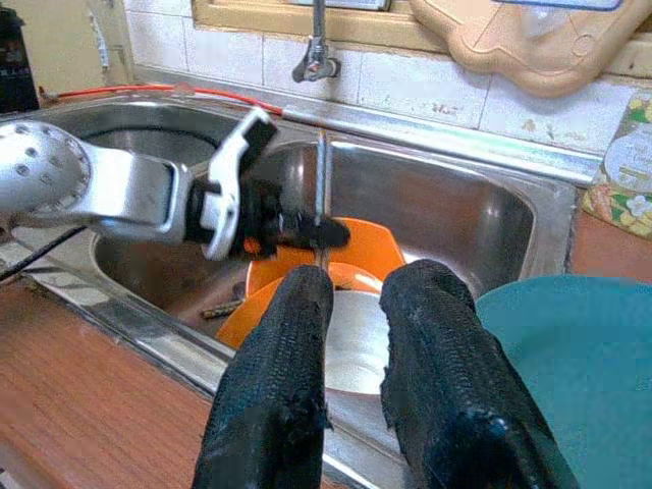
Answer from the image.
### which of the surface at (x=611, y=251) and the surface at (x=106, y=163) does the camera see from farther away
The surface at (x=611, y=251).

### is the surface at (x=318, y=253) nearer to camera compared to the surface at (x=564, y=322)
No.

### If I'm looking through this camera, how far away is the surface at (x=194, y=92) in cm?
~78.5 centimetres.

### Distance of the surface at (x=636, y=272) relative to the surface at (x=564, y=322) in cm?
~15.9 centimetres.

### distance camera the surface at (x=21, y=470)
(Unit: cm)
~18.8 centimetres.

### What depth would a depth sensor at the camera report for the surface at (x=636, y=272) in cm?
~34.4 centimetres.

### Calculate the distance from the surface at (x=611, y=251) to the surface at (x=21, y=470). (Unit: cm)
~45.0 centimetres.

